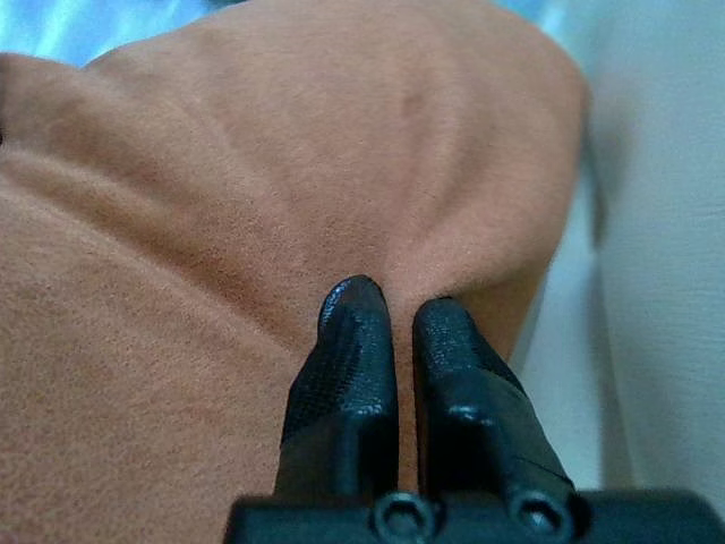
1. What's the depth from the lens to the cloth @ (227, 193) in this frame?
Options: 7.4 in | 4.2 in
4.2 in
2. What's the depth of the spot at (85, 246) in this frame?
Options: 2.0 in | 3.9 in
3.9 in
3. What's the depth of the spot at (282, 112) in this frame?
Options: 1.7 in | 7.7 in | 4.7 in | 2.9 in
4.7 in
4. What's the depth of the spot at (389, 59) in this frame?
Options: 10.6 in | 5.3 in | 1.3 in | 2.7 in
5.3 in
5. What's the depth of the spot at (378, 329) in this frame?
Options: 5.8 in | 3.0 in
3.0 in
